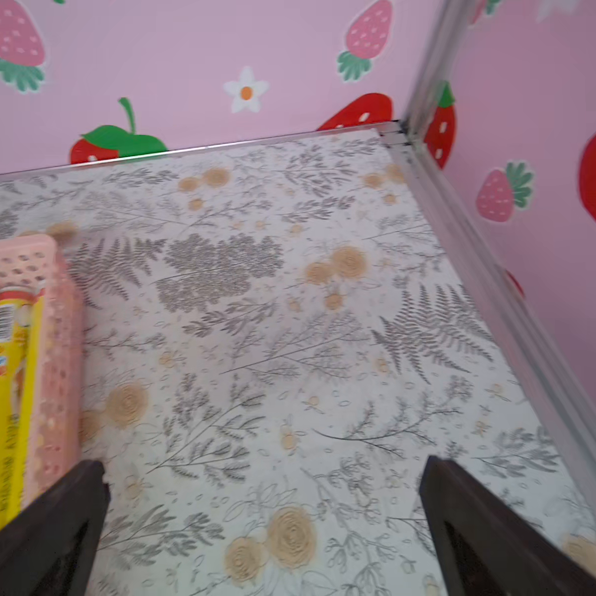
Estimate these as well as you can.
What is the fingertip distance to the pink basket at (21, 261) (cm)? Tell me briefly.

About 33.8 centimeters.

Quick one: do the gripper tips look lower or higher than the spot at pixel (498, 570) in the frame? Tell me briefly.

In the frame, the gripper tips appear higher than the spot at pixel (498, 570).

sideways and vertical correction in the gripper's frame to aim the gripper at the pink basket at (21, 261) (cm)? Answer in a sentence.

Go 23.7 centimeters to the left and 3.2 centimeters down.

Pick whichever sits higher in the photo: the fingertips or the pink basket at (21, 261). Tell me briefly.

The pink basket at (21, 261) is higher in the photo.

